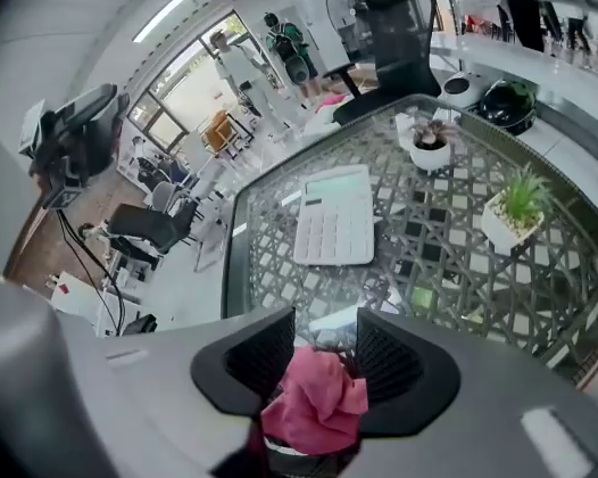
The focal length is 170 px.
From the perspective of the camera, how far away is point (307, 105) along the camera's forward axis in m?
2.65

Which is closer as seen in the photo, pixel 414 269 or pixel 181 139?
pixel 414 269

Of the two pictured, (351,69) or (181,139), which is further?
(181,139)

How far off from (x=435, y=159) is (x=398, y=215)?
98mm

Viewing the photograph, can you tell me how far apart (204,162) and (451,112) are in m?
2.06

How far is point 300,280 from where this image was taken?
265 millimetres

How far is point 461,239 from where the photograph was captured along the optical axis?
0.16 m

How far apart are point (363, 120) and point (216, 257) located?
1783 mm

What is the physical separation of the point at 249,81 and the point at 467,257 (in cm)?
255.3

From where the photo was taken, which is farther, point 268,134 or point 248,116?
point 248,116

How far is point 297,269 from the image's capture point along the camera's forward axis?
278 mm

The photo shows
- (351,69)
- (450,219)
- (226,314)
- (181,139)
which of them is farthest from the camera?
(181,139)

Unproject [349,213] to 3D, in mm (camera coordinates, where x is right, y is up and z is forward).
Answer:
(70, 36, 229)

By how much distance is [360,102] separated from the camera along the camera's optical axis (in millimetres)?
834

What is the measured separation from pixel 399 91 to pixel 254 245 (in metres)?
1.16

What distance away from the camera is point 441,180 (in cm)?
20.2

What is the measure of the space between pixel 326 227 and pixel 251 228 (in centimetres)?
21.3

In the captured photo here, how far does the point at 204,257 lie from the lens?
188.3cm

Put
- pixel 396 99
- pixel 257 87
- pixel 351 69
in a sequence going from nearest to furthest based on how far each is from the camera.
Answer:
pixel 396 99 < pixel 257 87 < pixel 351 69

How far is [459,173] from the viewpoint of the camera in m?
0.19

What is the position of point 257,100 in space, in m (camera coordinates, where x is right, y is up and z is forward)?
(-0.578, 1.718, 1.769)

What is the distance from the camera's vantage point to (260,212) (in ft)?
1.34

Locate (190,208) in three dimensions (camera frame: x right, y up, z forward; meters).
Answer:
(-1.062, 0.274, 1.539)
